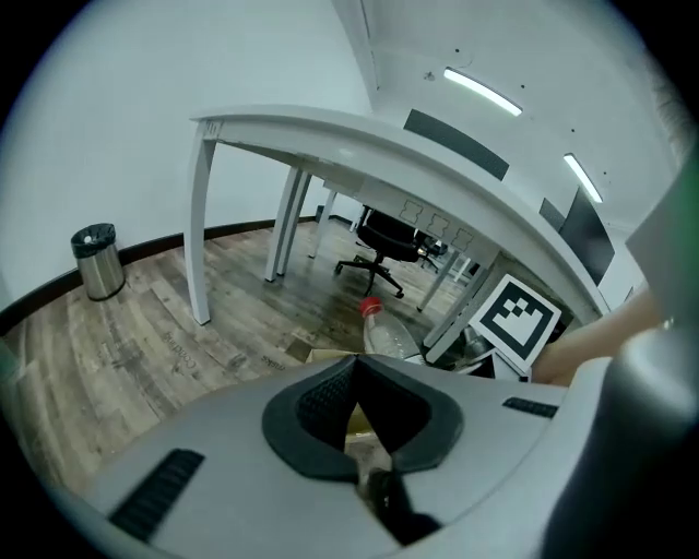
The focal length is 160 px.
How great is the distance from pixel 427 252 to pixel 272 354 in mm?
2989

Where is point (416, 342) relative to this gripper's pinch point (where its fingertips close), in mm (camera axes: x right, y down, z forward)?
(421, 378, 913)

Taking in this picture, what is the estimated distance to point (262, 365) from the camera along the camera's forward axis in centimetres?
54.4

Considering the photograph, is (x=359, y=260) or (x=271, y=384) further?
(x=359, y=260)

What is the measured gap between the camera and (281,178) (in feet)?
4.980

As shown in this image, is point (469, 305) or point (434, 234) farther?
point (469, 305)

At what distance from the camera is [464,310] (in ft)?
2.506

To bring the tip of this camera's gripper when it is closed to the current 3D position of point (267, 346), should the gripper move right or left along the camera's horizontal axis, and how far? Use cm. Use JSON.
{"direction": "left", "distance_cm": 36.3}

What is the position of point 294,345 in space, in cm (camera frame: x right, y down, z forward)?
(-25.6, 30.1, 68.2)

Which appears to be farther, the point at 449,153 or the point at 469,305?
the point at 469,305

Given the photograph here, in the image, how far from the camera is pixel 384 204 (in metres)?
0.567

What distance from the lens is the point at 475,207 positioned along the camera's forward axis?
198mm

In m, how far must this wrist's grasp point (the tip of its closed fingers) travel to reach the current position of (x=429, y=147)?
0.259

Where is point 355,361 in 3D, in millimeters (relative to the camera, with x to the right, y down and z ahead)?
(2, 53, 98)

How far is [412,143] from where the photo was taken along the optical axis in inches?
7.20

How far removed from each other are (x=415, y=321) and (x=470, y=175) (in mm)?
1218

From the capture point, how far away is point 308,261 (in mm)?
1398

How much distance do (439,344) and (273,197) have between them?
6.434ft

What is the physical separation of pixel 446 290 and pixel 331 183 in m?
2.168

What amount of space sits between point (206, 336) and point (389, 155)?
816mm

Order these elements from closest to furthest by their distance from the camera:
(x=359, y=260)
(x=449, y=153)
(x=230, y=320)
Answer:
(x=449, y=153) → (x=230, y=320) → (x=359, y=260)

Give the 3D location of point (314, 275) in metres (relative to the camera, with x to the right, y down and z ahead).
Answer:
(-0.290, -0.015, 1.240)

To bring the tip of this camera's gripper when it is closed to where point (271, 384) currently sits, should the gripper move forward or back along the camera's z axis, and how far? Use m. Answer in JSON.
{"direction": "back", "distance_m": 0.043}

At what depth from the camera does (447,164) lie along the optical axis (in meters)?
0.181

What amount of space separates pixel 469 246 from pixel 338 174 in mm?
616

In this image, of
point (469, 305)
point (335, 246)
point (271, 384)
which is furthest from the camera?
point (335, 246)

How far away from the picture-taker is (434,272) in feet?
9.413
